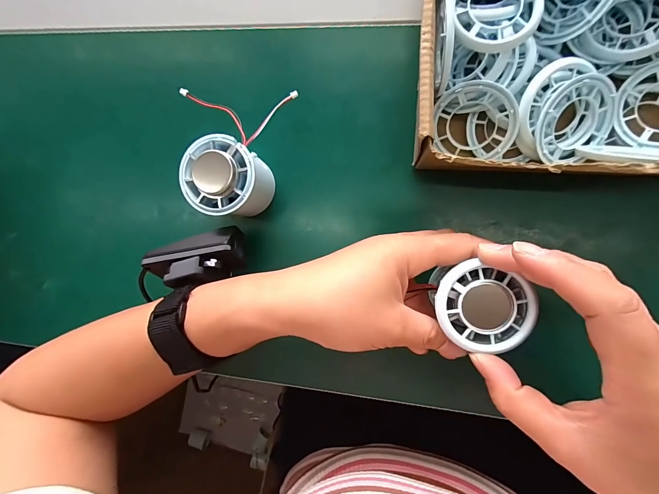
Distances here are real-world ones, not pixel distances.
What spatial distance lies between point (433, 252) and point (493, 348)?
6.7 cm

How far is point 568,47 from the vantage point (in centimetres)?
21.8

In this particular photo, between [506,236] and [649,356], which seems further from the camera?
[506,236]

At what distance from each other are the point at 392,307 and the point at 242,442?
3.593ft

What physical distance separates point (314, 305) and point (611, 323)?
134 mm

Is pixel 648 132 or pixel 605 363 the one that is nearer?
pixel 605 363

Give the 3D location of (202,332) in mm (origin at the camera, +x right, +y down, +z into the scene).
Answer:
(-77, 52, 194)

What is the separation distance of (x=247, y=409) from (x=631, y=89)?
115.9 cm

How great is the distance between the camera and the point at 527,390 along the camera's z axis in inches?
6.78

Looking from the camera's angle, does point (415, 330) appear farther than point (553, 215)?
No

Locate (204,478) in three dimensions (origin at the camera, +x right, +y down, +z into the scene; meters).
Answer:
(-0.406, 0.754, 1.038)

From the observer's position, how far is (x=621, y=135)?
215 millimetres

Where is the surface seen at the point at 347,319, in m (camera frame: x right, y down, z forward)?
(0.010, 0.041, 0.182)

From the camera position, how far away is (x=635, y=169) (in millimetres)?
169

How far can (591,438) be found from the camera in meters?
0.150

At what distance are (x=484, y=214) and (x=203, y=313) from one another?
214 millimetres

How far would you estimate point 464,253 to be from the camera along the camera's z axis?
19.7 cm

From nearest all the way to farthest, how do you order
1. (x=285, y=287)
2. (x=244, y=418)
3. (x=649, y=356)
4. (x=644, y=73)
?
(x=649, y=356), (x=285, y=287), (x=644, y=73), (x=244, y=418)

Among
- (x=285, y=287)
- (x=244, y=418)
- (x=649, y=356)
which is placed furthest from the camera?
(x=244, y=418)

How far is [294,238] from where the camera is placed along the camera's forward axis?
0.285 meters

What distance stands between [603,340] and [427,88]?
5.89 inches

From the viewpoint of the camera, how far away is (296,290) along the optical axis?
7.22 inches

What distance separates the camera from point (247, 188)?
22.0cm
